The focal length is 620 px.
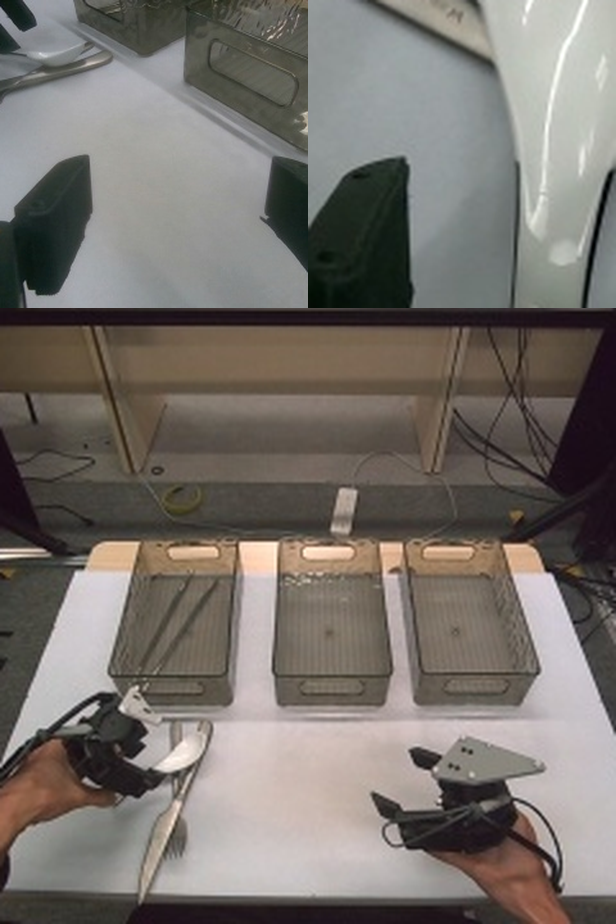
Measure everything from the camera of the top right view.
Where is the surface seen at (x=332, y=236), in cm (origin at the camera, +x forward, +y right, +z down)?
(7.7, -1.6, 1.0)

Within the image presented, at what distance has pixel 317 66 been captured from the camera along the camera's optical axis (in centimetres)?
14.0

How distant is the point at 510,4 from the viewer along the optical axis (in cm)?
11.3

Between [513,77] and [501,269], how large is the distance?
0.04 m

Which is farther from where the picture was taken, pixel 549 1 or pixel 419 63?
pixel 419 63

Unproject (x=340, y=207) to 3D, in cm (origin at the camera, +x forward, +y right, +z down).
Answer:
(8.5, -1.6, 0.7)

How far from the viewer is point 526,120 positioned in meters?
0.13

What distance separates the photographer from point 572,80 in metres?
0.11

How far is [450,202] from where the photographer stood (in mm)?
134

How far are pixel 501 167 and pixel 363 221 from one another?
2.24 inches

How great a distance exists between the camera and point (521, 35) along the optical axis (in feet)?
0.38

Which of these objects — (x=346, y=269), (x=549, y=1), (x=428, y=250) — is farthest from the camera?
(x=428, y=250)

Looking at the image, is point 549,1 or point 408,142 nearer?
point 549,1

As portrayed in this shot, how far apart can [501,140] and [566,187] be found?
1.8 cm

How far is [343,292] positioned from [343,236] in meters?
0.01

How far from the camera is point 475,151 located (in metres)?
0.13

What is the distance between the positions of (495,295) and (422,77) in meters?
0.05

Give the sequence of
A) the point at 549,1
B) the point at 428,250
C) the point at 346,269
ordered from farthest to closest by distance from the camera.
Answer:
the point at 428,250 > the point at 549,1 > the point at 346,269

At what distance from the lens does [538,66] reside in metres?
0.12

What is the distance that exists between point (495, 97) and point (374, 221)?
61 mm

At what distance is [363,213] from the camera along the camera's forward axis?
8.3 cm

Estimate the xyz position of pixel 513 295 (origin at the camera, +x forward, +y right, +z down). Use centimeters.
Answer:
(13.0, 1.1, 3.0)
